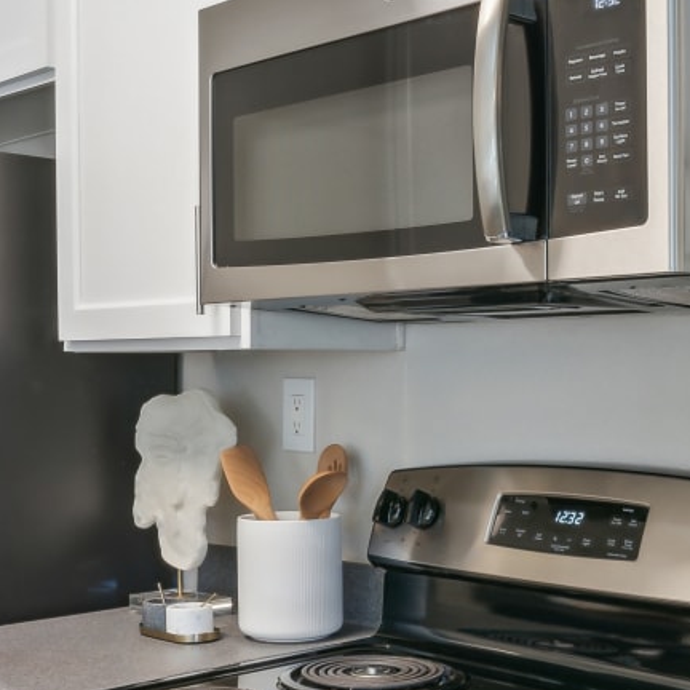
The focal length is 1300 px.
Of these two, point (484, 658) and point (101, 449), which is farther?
point (101, 449)

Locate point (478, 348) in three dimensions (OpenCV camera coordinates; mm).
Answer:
(189, 7, 1893)

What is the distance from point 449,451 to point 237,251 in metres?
0.46

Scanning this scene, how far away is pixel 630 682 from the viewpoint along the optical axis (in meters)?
1.62

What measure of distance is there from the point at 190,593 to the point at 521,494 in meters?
0.57

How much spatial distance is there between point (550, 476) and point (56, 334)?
872 millimetres

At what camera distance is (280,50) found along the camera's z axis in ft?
5.38

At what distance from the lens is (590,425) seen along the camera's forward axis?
1.75 m

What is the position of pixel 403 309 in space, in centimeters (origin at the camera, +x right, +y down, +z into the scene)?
(8, -5, 179)

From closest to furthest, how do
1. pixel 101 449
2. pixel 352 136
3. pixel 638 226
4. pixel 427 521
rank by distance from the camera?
pixel 638 226, pixel 352 136, pixel 427 521, pixel 101 449

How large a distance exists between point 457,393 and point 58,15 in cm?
87

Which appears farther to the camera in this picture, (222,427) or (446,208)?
(222,427)

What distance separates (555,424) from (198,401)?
601 millimetres

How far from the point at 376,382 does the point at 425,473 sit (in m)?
0.19

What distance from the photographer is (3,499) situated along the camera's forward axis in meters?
2.05

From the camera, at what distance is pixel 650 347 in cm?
169

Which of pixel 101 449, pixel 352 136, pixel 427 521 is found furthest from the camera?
pixel 101 449

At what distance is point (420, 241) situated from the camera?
148 cm

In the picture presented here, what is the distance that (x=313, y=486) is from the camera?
1.89 m

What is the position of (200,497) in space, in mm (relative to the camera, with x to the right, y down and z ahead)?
(-228, 241, 2037)

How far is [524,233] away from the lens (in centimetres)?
134

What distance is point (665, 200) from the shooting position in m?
1.25

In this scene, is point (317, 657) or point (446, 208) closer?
point (446, 208)
